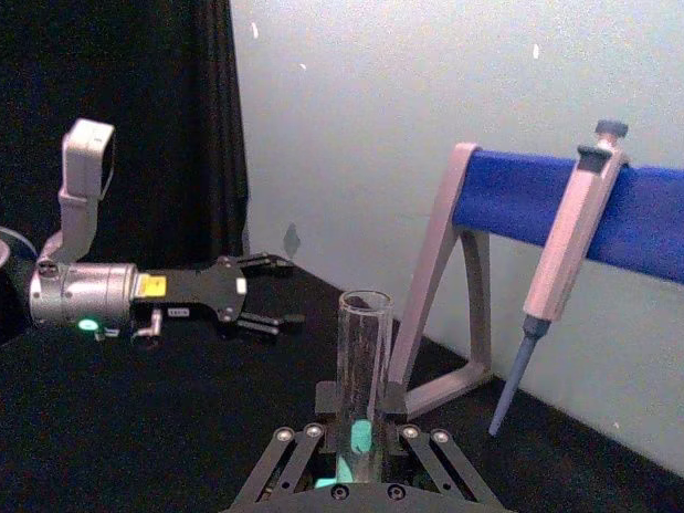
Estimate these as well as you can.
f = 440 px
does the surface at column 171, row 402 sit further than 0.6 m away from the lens Nope.
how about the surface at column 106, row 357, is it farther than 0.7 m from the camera Nope.
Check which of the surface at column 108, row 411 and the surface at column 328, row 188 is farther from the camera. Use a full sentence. Seen from the camera, of the surface at column 108, row 411 and the surface at column 328, row 188 the further one is the surface at column 328, row 188.
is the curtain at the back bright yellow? no, the curtain is black.
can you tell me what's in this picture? a gripper holds a clear tube upright on a black surface, with another robot arm on the left and a pipette hanging on a blue and grey stand on the right.
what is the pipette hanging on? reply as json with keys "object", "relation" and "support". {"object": "pipette", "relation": "on", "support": "blue and grey stand"}
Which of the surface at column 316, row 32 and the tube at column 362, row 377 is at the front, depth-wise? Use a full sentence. Looking at the surface at column 316, row 32 and the tube at column 362, row 377, the camera sits closer to the tube at column 362, row 377.
